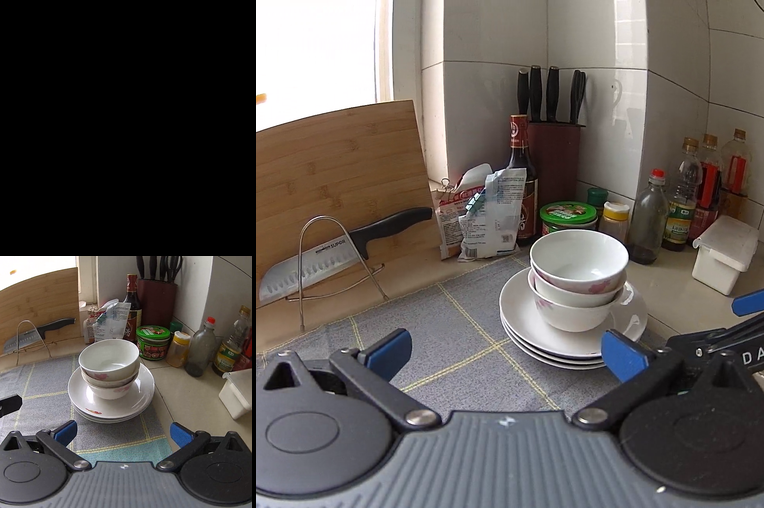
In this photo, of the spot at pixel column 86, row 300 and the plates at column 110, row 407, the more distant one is the spot at pixel column 86, row 300.
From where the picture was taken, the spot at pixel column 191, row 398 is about 327 mm away.
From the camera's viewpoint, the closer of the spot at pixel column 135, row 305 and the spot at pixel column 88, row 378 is the spot at pixel column 88, row 378.
